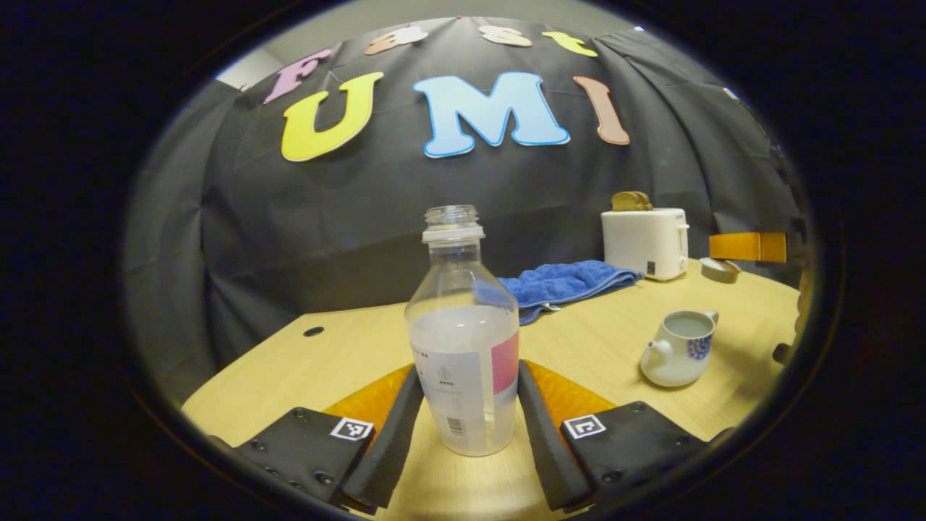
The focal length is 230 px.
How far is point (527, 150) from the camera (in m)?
0.48
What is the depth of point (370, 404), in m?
0.08
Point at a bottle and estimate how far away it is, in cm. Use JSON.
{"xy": [461, 310], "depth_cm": 9.9}
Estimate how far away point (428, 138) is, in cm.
46.0
